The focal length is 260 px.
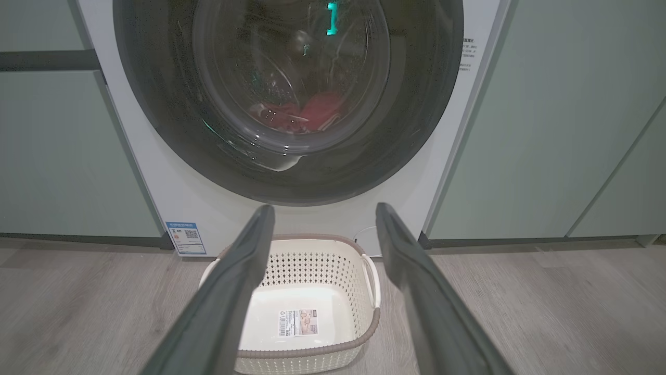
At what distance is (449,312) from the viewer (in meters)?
0.060

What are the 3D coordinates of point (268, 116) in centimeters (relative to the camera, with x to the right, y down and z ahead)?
(-13.2, -16.9, 52.5)

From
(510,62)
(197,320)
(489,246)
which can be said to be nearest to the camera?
(197,320)

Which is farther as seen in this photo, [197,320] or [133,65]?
[133,65]

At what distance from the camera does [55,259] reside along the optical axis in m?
0.679

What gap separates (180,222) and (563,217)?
99.4cm

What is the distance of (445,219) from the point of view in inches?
25.38

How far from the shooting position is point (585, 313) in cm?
62.8

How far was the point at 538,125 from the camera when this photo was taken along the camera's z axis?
50.3 cm

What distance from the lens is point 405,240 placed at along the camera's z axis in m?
0.083

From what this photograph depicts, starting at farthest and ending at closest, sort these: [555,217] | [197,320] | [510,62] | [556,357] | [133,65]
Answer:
[555,217]
[556,357]
[510,62]
[133,65]
[197,320]

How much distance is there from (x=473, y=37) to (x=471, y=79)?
6.5cm

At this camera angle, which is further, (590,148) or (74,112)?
(590,148)

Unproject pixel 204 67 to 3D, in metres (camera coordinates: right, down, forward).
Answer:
(-0.214, -0.218, 0.417)

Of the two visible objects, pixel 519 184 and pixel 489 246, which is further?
pixel 489 246

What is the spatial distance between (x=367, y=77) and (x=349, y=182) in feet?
0.618

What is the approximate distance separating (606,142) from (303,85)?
0.676 meters

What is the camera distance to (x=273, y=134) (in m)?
0.517

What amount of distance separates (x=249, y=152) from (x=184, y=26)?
8.25 inches

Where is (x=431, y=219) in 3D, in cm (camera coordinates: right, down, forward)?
(25.3, 5.3, 66.2)

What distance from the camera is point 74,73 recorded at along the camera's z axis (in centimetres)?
40.6

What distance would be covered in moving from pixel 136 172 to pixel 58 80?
198mm

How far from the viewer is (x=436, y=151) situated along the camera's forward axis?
20.07 inches
